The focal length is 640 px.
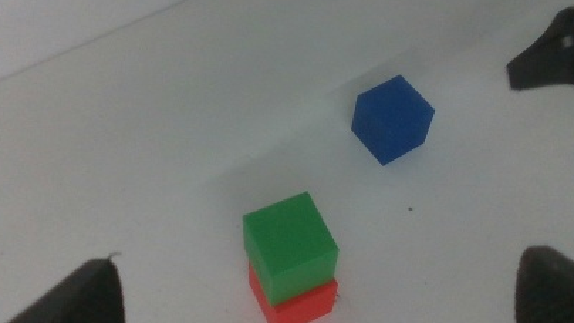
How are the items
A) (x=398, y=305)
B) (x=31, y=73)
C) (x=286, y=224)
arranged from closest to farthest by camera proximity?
(x=286, y=224) → (x=398, y=305) → (x=31, y=73)

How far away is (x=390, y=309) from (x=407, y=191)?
4.33 inches

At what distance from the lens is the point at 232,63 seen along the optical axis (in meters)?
0.654

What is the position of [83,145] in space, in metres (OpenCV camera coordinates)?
(-0.189, -0.015, 0.602)

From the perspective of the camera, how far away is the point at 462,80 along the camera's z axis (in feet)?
2.086

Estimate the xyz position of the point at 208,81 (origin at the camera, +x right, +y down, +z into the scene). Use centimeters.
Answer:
(-7.9, -8.0, 64.2)

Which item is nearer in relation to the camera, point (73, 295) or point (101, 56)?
point (73, 295)

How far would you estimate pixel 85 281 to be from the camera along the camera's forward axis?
0.105 m

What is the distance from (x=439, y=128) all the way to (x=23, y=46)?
41.1 cm

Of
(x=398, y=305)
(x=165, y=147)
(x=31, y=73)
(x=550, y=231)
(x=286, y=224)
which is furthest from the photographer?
(x=31, y=73)

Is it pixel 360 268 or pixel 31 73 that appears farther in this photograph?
pixel 31 73

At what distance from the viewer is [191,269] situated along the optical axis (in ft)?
1.742

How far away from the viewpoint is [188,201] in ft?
1.858

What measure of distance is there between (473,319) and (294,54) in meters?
0.312

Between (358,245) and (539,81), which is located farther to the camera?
(358,245)

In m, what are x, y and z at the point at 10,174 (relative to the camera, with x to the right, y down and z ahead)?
(-0.247, 0.011, 0.587)

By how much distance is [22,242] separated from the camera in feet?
1.797

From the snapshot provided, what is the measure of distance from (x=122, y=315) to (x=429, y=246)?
445 millimetres

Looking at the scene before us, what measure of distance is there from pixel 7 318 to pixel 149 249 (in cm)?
11.7

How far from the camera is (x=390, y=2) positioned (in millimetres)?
698

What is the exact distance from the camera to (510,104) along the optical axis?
0.618 metres

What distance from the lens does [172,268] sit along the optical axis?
532 mm

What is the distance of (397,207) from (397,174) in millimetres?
34
